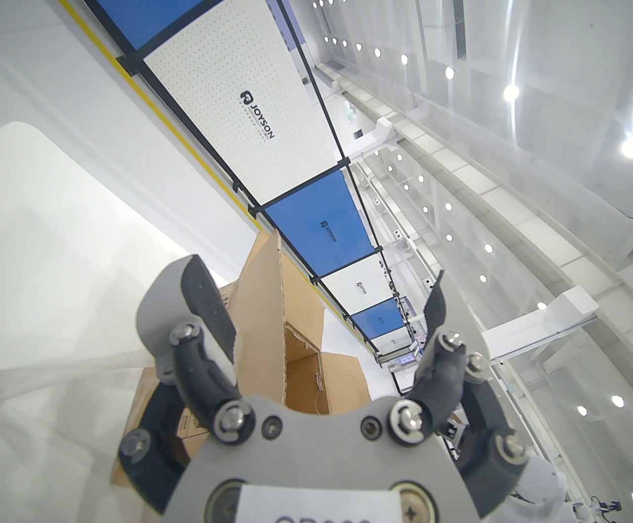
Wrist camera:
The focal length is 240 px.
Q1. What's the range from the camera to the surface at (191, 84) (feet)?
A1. 5.5 ft

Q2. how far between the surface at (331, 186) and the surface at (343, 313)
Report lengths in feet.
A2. 7.9 ft

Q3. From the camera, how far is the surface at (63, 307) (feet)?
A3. 0.9 ft

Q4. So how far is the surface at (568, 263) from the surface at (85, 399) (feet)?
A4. 22.4 ft

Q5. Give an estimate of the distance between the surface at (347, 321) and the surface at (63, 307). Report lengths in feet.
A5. 14.0 ft

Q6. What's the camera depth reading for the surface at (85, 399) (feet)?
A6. 0.8 ft

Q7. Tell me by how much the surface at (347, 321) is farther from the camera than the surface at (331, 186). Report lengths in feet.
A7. 6.0 ft

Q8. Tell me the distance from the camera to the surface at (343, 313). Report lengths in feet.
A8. 13.7 ft

